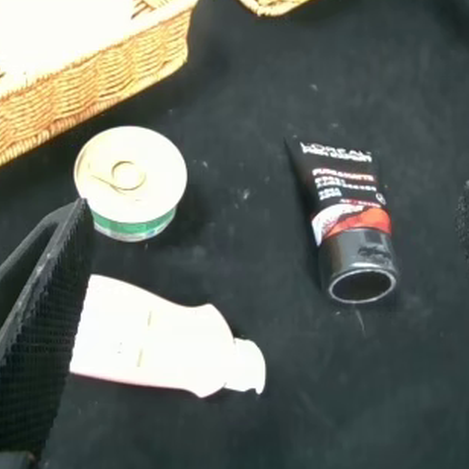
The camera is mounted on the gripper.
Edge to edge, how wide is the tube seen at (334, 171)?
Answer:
My estimate is 4.8 cm.
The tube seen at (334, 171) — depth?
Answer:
Looks like 34.1 cm.
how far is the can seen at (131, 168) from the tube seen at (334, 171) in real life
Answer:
13.8 cm or so.
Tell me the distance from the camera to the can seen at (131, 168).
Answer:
Maybe 29.5 cm.
